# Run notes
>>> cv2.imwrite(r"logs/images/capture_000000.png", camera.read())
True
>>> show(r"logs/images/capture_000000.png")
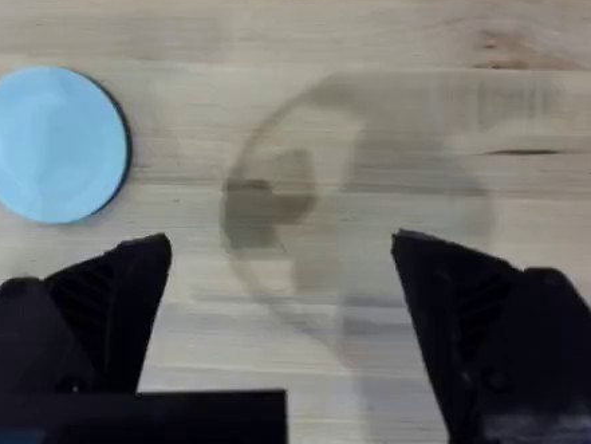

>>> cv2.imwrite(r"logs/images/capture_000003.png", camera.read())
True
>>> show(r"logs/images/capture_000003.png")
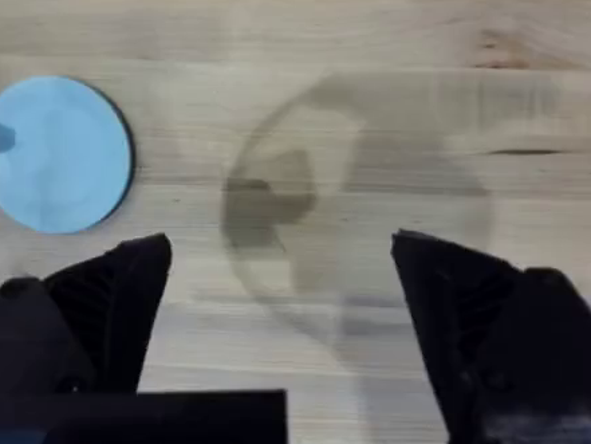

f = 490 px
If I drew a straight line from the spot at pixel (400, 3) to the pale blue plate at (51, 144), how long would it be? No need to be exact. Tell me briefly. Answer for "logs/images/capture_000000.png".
Straight line: 271 mm.

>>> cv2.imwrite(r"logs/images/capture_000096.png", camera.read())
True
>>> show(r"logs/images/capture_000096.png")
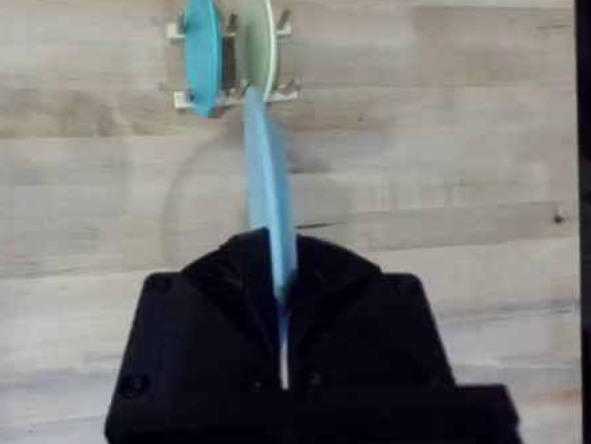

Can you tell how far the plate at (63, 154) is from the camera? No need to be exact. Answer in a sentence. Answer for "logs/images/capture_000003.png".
It's about 355 mm away.

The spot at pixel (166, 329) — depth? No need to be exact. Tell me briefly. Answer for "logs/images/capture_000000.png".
Estimated at 386 mm.

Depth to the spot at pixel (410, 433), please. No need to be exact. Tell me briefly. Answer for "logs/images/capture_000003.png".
Estimated at 401 mm.

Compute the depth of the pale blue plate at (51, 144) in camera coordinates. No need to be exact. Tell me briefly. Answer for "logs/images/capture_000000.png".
About 355 mm from the camera.

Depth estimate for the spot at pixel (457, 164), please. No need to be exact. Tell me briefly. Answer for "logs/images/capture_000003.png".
362 mm, roughly.

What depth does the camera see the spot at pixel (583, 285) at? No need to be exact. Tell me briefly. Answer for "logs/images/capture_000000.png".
Looks like 378 mm.

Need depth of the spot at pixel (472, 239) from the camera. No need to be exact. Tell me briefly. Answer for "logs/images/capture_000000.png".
372 mm from the camera.

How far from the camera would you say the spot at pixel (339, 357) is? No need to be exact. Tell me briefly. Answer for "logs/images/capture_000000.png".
Close to 389 mm.

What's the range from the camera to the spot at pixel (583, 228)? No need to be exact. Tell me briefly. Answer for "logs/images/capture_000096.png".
Approximately 1701 mm.

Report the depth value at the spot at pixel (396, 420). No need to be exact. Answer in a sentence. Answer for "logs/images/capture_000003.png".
I'd estimate 399 mm.

